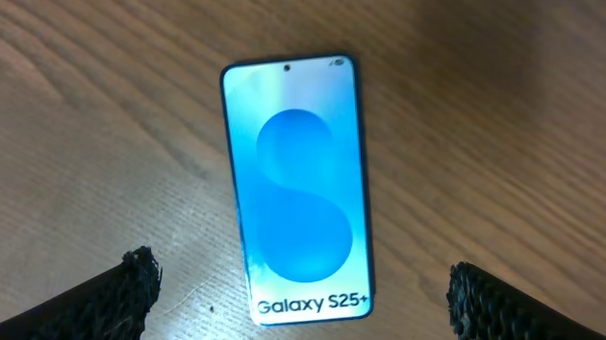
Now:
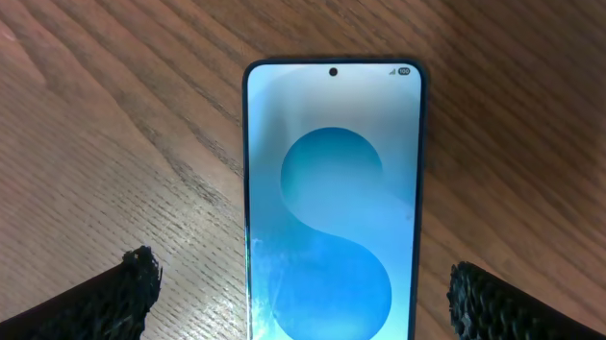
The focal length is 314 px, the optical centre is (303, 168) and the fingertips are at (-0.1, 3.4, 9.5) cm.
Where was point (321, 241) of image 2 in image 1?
[294, 197]
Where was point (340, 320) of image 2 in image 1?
[314, 255]
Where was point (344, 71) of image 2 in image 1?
[295, 66]
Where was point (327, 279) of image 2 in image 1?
[301, 225]
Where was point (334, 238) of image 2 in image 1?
[303, 194]
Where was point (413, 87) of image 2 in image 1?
[347, 74]
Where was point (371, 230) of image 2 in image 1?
[330, 186]
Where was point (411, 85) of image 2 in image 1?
[346, 72]
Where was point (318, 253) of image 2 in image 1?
[292, 207]
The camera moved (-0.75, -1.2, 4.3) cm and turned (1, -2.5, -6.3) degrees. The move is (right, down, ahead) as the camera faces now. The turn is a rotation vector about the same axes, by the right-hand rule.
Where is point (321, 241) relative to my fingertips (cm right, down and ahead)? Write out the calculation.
In image 1: (294, 197)
Lens distortion: small
Corrected for the turn = (294, 197) rotated by (-1, 2.5, 6.3) degrees = (304, 202)
Parallax in y = 202 - 241 = -39 px
Pixels from centre = 202 - 168 = 34 px
Depth = (focal length × move down - pixels from centre × move ahead) / parallax = (314 × (-1.2) - 34 × 4.3) / (-39) = (-376.8 - 146.2) / (-39) = -523 / (-39) = 13.4 cm
Right of the camera = (x - centre x) × depth / focal length = (321 - 303) × 13.4 / 314 = 0.8 cm
Down from the camera = (y - centre y) × depth / focal length = (241 - 168) × 13.4 / 314 = 3.1 cm
Offset = (right, down, depth) - fingertips = (0.8, 3.1, 13.4) - (-0.1, 3.4, 9.5) = (0.9, -0.3, 3.9) cm
Between the fingers? no
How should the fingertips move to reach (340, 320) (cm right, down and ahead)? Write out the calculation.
In image 1: (314, 255)
Lens distortion: small
Corrected for the turn = (314, 255) rotated by (-1, 2.5, 6.3) degrees = (318, 263)
Parallax in y = 263 - 320 = -57 px
Pixels from centre = 263 - 168 = 95 px
Depth = (focal length × move down - pixels from centre × move ahead) / parallax = (314 × (-1.2) - 95 × 4.3) / (-57) = (-376.8 - 408.5) / (-57) = -785.3 / (-57) = 13.8 cm
Right of the camera = (x - centre x) × depth / focal length = (340 - 303) × 13.8 / 314 = 1.6 cm
Down from the camera = (y - centre y) × depth / focal length = (320 - 168) × 13.8 / 314 = 6.7 cm
Offset = (right, down, depth) - fingertips = (1.6, 6.7, 13.8) - (-0.1, 3.4, 9.5) = (1.7, 3.3, 4.3) cm
Between the fingers? no
